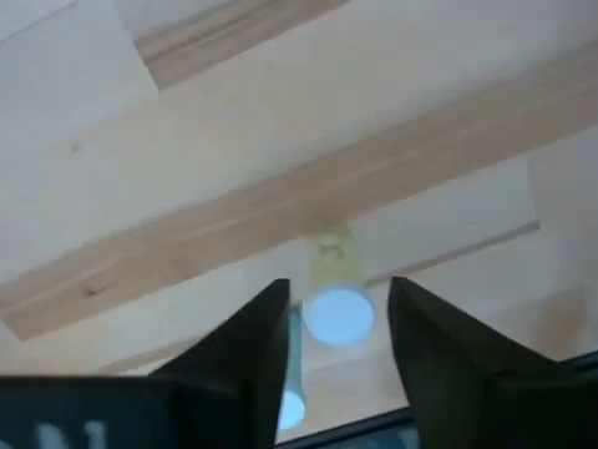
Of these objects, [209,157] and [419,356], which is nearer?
[419,356]

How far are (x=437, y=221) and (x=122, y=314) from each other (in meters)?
0.184

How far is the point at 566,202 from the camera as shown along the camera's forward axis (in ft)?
0.657

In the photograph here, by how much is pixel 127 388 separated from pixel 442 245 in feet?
0.653

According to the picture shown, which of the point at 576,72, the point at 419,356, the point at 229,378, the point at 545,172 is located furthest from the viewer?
the point at 545,172

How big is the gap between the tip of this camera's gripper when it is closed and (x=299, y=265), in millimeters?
109

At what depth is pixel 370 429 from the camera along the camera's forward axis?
0.913 ft

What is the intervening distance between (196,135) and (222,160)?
1.6 centimetres

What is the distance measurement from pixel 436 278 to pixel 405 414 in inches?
4.39

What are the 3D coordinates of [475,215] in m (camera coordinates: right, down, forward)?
(0.090, -0.005, 0.203)

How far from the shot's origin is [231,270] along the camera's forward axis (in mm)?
219

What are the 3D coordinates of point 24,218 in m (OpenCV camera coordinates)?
(-0.138, -0.003, 0.203)

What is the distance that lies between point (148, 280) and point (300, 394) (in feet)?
0.340

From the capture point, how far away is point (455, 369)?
6.7 centimetres

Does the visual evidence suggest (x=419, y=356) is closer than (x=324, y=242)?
Yes

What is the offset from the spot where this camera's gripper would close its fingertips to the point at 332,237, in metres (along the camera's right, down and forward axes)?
(0.005, -0.012, 0.096)

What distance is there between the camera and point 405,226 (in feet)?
0.678

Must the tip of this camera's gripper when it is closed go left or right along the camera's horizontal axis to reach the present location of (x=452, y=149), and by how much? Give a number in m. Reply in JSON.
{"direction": "right", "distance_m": 0.059}

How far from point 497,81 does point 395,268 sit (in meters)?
0.103

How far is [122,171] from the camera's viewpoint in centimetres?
19.1

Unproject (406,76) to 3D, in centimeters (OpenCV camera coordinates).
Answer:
(4.6, -6.3, 17.1)

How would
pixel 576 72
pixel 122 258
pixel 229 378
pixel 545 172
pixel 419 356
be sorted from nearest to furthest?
1. pixel 229 378
2. pixel 419 356
3. pixel 576 72
4. pixel 545 172
5. pixel 122 258

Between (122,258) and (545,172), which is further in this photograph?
(122,258)

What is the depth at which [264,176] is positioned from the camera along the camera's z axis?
19.3 centimetres

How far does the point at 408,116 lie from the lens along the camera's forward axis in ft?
0.587

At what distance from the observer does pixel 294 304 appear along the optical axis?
230mm

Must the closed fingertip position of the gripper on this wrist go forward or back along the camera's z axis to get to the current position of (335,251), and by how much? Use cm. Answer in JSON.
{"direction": "forward", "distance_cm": 8.4}
